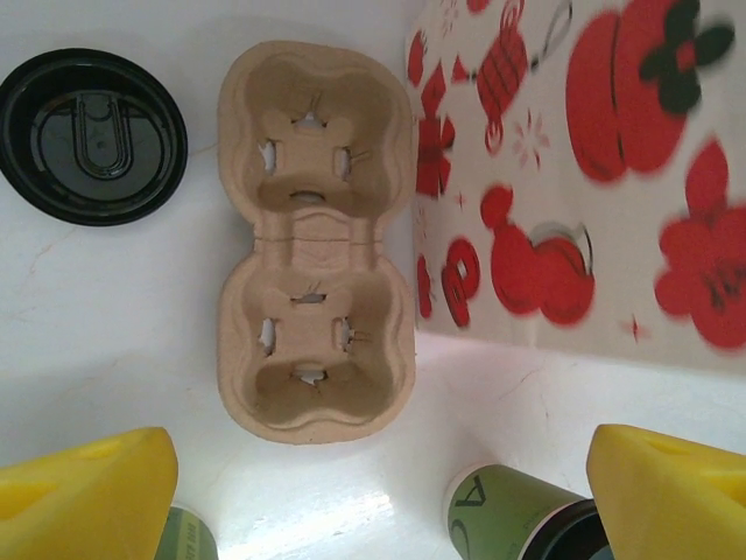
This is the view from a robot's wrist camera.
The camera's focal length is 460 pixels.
**Question:** If the robot grabbed the loose black lid when it meant to grab the cardboard cup carrier, did it err to the left or right?
**Answer:** left

**Question:** Which way would a fan aimed from the cardboard cup carrier at the loose black lid push the air, right or left as seen by the camera?
**Answer:** left

**Question:** With y measured downward from the top of the image, whose center has the lower y number, the cardboard cup carrier or the loose black lid?
**Answer:** the loose black lid

